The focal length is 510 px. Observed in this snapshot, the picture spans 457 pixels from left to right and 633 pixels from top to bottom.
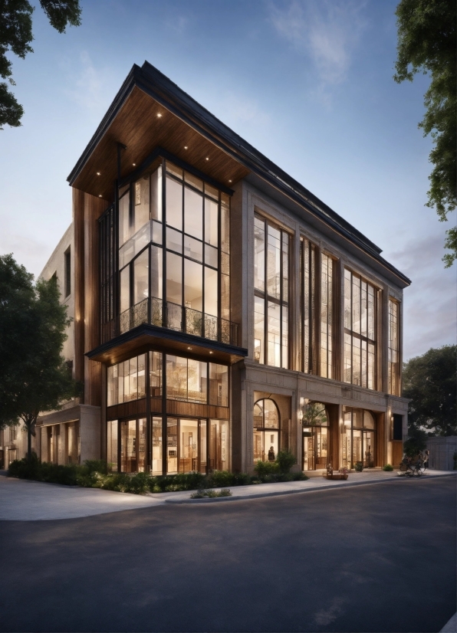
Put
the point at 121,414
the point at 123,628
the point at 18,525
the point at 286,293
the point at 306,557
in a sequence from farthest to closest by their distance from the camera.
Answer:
the point at 286,293
the point at 121,414
the point at 18,525
the point at 306,557
the point at 123,628

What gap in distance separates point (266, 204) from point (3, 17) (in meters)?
22.1

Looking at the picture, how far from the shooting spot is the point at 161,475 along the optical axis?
78.8 feet

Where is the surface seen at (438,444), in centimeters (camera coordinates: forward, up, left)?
(4344, -1096, -1797)

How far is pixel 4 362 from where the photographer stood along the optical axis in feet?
72.1

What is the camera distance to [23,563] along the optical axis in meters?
8.98

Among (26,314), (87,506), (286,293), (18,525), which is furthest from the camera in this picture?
(286,293)

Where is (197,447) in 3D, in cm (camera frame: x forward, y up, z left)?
(2656, -687, 162)

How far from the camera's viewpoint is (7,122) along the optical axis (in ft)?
39.7

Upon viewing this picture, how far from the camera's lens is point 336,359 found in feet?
128

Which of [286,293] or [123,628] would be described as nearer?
[123,628]

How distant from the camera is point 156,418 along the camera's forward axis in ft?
81.2

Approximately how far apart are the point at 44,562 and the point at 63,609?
9.36 ft

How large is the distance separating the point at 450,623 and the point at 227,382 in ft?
74.8

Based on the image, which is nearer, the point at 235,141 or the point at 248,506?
the point at 248,506

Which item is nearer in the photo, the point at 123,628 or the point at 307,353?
the point at 123,628

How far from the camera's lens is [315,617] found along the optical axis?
6.30 metres

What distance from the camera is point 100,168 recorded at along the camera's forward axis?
29.6 metres

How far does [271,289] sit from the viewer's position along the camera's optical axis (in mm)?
31812

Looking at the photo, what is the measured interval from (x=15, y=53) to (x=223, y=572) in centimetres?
1158

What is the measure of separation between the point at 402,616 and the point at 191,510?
1065 cm

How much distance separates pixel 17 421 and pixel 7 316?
1499 cm

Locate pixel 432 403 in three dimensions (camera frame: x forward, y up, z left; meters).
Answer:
(68.31, -11.68, -27.33)
